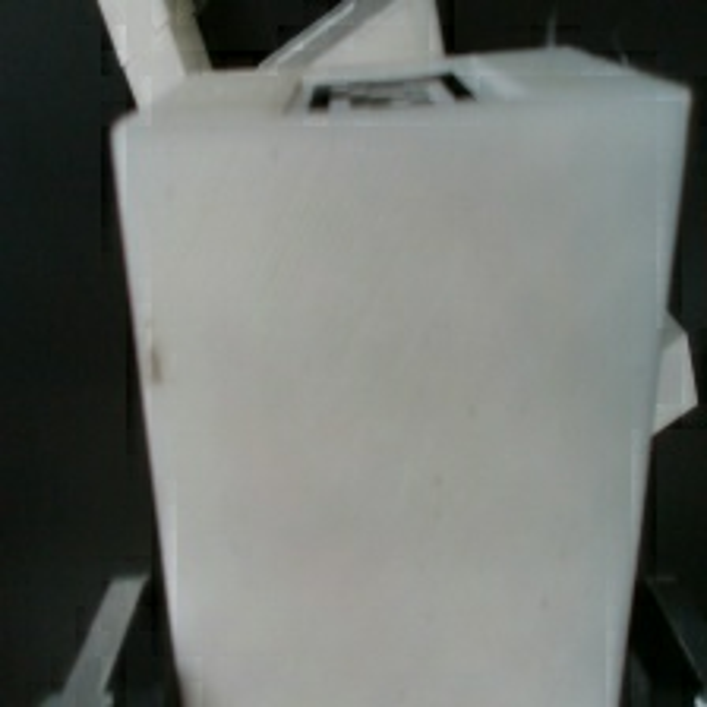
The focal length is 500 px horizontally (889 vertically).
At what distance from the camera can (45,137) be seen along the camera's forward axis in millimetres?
220

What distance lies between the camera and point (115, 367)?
0.245m

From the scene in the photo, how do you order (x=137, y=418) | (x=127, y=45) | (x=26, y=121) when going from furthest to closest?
(x=137, y=418), (x=26, y=121), (x=127, y=45)

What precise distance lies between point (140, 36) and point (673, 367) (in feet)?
0.738

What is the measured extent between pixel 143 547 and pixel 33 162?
12.0 cm

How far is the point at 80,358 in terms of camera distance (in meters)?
0.244

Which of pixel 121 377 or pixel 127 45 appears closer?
pixel 127 45

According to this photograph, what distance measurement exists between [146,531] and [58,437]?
51mm

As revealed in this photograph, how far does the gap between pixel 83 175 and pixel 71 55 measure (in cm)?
2.9

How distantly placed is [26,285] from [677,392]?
292mm

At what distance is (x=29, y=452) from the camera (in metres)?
0.256

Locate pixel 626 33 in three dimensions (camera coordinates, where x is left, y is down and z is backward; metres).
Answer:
(-0.111, -0.073, -0.207)

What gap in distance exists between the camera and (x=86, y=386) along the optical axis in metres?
0.247

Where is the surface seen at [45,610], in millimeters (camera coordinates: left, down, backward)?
(174, 82, -277)

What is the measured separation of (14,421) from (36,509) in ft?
0.097

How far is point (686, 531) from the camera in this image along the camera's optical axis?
0.849 feet

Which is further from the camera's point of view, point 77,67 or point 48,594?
point 48,594

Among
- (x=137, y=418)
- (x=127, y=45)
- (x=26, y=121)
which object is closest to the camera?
(x=127, y=45)

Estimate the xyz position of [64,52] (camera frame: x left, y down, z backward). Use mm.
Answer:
(124, -70, -212)

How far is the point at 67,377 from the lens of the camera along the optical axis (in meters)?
0.246

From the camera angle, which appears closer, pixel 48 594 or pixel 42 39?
pixel 42 39

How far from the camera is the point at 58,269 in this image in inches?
9.21

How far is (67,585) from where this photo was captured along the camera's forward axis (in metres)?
0.274
